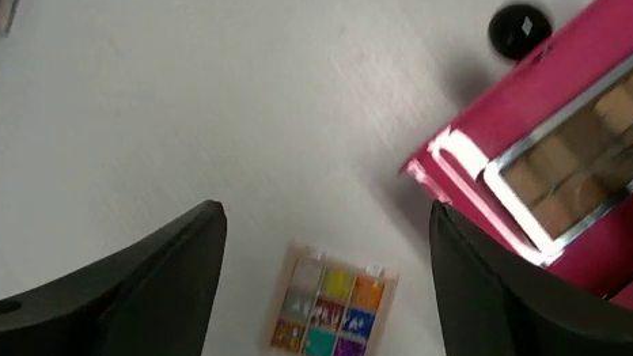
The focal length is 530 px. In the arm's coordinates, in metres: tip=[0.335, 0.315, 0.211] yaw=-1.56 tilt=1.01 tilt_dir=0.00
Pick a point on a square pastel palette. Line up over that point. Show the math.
Square pastel palette: at (332, 303)
Spot straight below the gripper: (334, 216)
Error right in the image ~ -0.001 m
Error up in the image ~ -0.053 m
Image right, in the arm's axes = (cos(yaw), sin(yaw)) = (cos(-1.56), sin(-1.56)) = (0.011, -1.000)
Image up, in the arm's axes = (-sin(yaw), cos(yaw)) = (1.000, 0.011)
Move = error right * image right + error up * image up = -0.001 * (0.011, -1.000) + (-0.053) * (1.000, 0.011) = (-0.053, 0.000) m
Target = tip + move = (0.335, 0.315) + (-0.053, 0.000) = (0.282, 0.315) m
Distance to move = sqrt((-0.053)**2 + 0.000**2) = 0.053 m
Lined up to begin with (within 0.02 m)? 0.053 >= 0.02, so no
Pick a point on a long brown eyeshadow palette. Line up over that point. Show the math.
Long brown eyeshadow palette: at (564, 174)
Spot straight below the gripper: (334, 216)
Error right in the image ~ 0.111 m
Error up in the image ~ 0.021 m
Image right, in the arm's axes = (cos(yaw), sin(yaw)) = (cos(-1.56), sin(-1.56)) = (0.011, -1.000)
Image up, in the arm's axes = (-sin(yaw), cos(yaw)) = (1.000, 0.011)
Move = error right * image right + error up * image up = 0.111 * (0.011, -1.000) + 0.021 * (1.000, 0.011) = (0.022, -0.111) m
Target = tip + move = (0.335, 0.315) + (0.022, -0.111) = (0.357, 0.204) m
Distance to move = sqrt(0.022**2 + (-0.111)**2) = 0.113 m
Lined up to begin with (within 0.02 m)? 0.113 >= 0.02, so no
